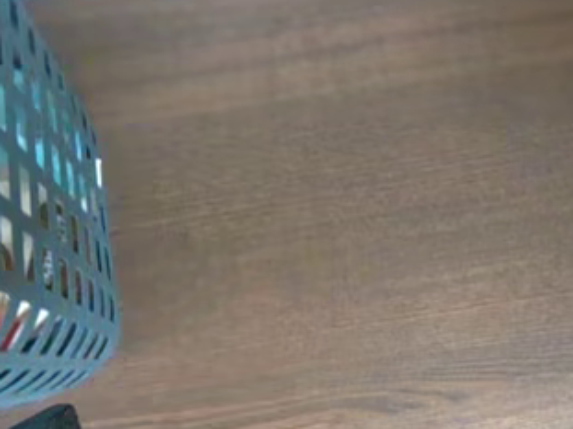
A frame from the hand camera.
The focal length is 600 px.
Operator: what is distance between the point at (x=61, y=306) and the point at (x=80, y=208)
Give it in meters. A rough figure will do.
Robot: 0.09
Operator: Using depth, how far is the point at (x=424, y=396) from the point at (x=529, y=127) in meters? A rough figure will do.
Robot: 0.25
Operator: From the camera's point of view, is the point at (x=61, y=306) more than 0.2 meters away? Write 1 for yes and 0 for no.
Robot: 1
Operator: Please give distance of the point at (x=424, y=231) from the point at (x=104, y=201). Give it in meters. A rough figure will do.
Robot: 0.25
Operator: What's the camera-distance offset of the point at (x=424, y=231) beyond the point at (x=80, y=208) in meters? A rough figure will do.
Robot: 0.08
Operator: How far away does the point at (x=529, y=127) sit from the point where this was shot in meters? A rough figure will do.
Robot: 0.50
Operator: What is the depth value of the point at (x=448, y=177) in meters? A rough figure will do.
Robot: 0.50
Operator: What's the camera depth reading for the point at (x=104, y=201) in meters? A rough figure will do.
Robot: 0.49
